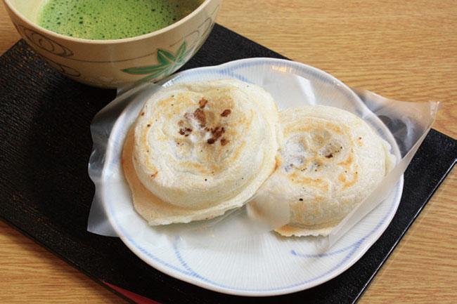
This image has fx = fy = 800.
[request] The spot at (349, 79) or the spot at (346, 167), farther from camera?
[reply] The spot at (349, 79).
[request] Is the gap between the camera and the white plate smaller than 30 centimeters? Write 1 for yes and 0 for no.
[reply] 0
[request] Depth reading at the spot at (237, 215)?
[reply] 41.1 centimeters.
